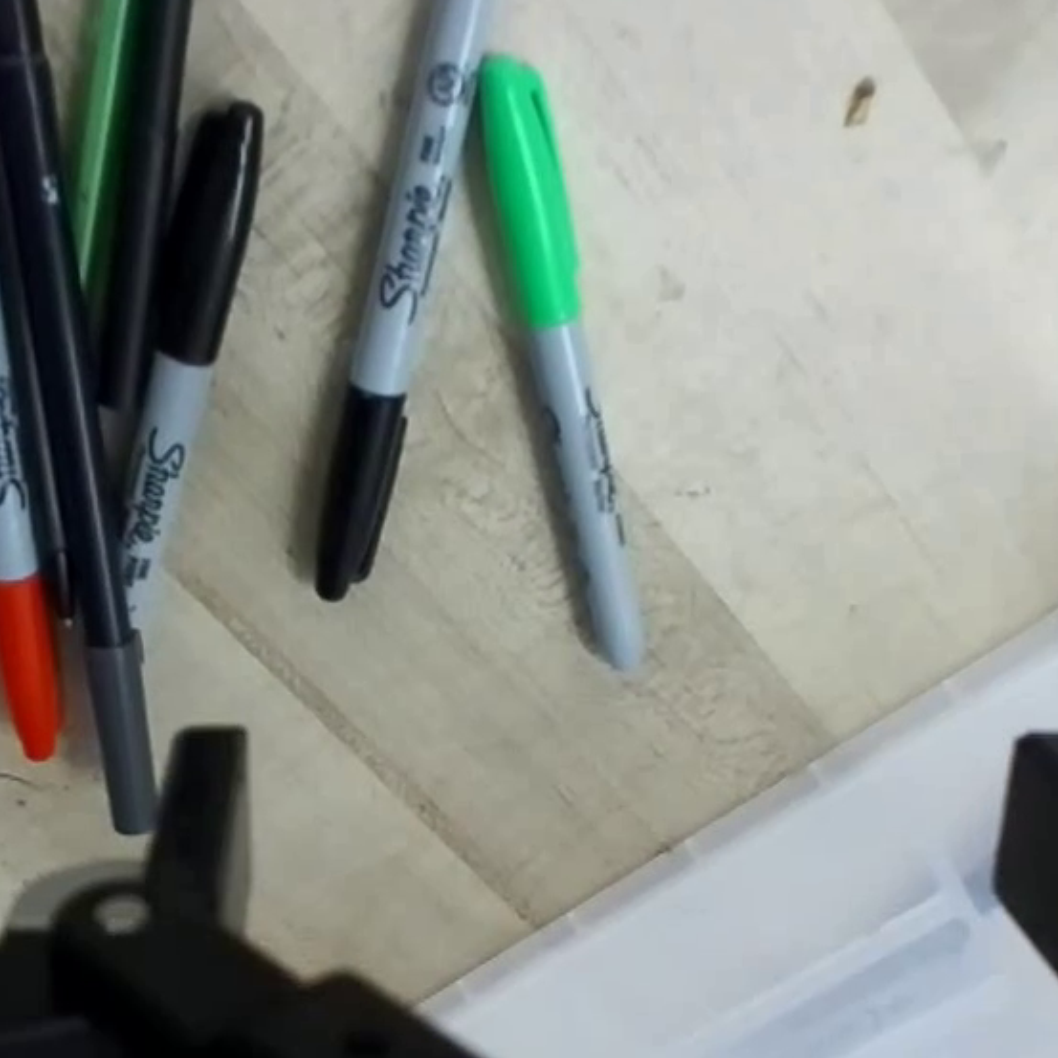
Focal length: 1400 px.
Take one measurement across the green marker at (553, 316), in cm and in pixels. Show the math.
Physical size ≈ 13.4 cm
Edges: (504, 55), (619, 668)
Size in pixels = √((619 - 504)² + (668 - 55)²) = 624 px
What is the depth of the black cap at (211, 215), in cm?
26.5
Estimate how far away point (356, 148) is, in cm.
27.4
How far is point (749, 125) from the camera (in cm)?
27.2
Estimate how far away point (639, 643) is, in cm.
32.1
